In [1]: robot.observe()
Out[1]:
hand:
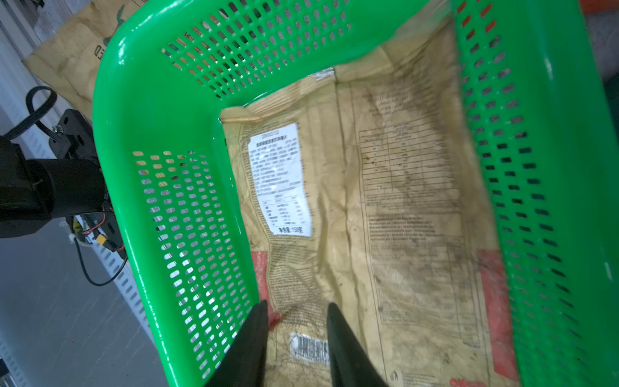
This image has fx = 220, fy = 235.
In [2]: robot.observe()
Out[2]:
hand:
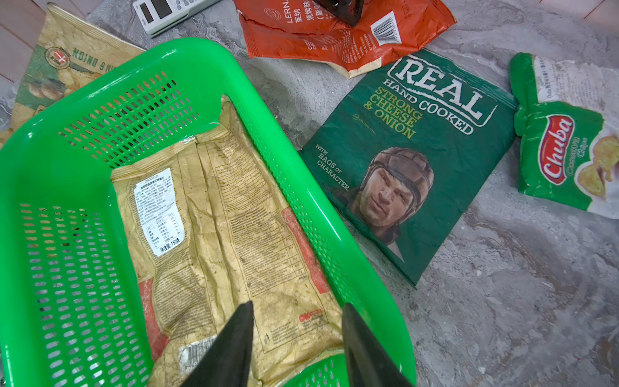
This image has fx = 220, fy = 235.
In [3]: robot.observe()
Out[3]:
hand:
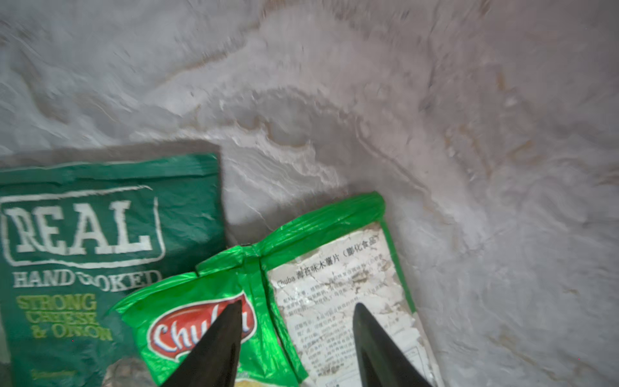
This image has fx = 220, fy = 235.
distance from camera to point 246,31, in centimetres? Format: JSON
{"estimate_cm": 13.0}
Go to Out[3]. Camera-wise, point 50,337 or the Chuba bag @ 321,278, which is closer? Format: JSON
{"estimate": "Chuba bag @ 321,278"}
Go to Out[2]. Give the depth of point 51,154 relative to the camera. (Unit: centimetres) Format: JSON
{"estimate_cm": 22.9}
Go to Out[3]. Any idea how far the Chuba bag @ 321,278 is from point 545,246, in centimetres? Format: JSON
{"estimate_cm": 13.4}
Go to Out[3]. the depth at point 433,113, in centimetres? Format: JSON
{"estimate_cm": 12.5}
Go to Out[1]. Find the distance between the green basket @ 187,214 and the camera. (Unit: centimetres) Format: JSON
{"estimate_cm": 19.0}
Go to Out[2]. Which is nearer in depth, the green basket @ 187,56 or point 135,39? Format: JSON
{"estimate": "green basket @ 187,56"}
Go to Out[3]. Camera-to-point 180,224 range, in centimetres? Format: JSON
{"estimate_cm": 14.1}
